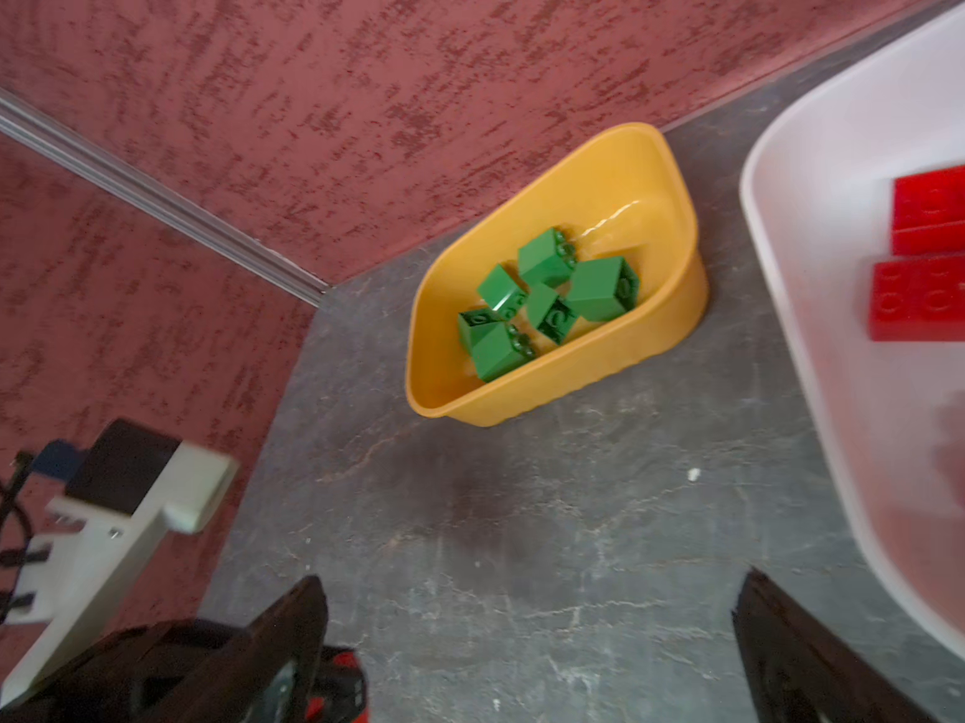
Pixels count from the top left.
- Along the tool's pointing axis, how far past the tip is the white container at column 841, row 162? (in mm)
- 189 millimetres.
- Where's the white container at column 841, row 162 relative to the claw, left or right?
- Right.
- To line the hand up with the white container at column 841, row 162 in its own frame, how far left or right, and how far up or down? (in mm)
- 177 millimetres right, 76 millimetres up.
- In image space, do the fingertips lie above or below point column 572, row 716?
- Above.
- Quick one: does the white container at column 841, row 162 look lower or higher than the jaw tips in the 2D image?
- Higher.
